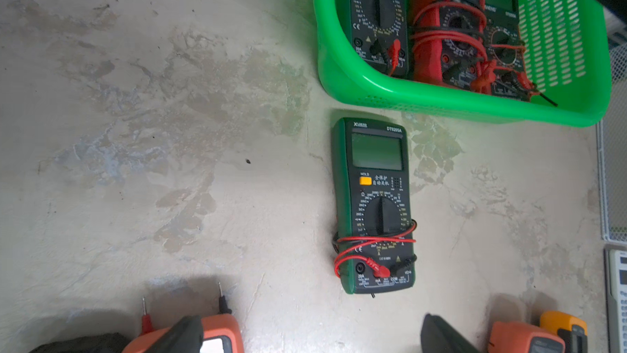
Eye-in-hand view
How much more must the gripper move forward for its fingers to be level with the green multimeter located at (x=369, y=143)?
I'd say 17.9 cm.

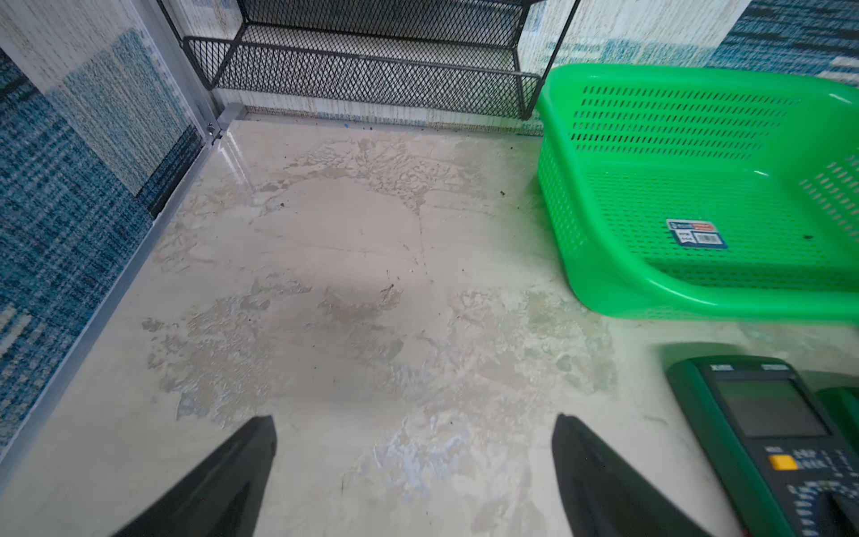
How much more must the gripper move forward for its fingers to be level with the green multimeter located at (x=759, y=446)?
I'd say 6.0 cm.

